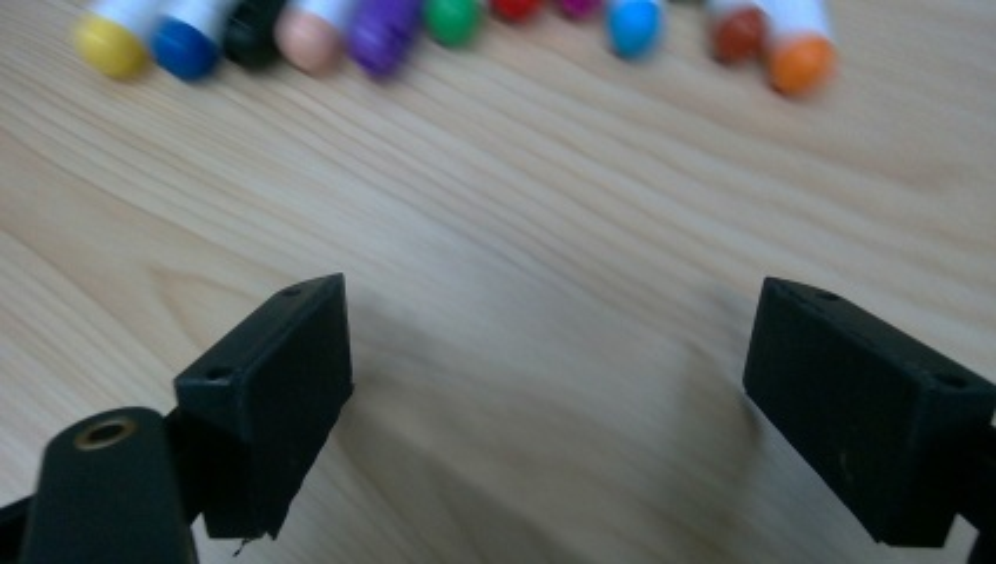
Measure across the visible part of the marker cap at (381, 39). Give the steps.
True size ≈ 1.8 cm
Edge pixels: (348, 39), (414, 39)
Size in the image = 414 − 348 = 66 px
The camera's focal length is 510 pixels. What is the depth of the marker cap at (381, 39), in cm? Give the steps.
Depth = focal length × true size / size in the image = 510 × 1.8 / 66 = 13.9 cm
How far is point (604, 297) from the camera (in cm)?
11.3
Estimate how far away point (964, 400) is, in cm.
5.8
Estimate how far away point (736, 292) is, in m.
0.114
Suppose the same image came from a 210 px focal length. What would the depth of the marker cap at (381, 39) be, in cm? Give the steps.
Depth = focal length × true size / size in the image = 210 × 1.8 / 66 = 5.7 cm
